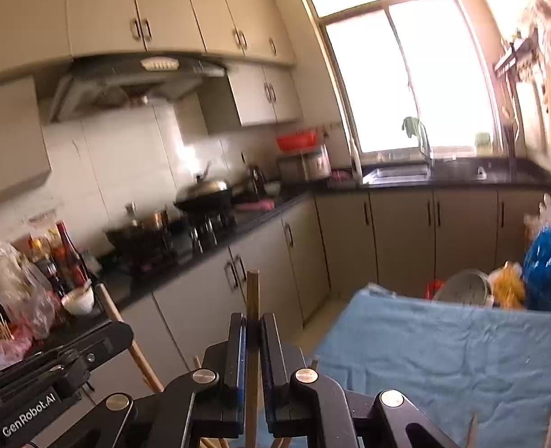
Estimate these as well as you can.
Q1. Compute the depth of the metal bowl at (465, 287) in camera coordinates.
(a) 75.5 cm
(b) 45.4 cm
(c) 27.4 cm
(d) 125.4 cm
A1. a

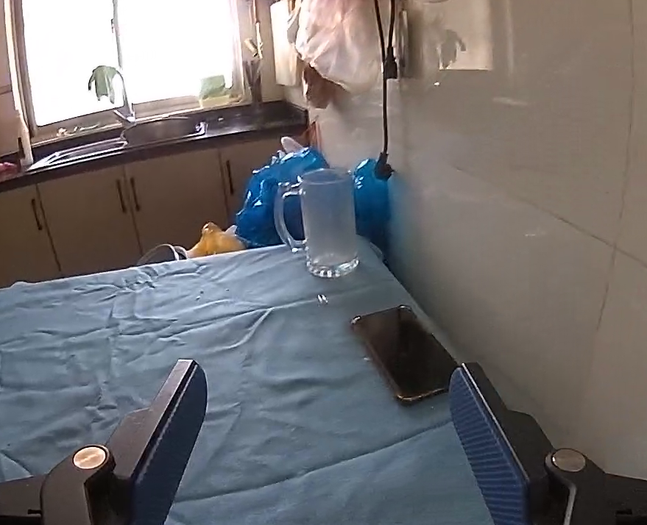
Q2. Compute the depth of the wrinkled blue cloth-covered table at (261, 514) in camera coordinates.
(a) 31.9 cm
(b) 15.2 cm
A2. a

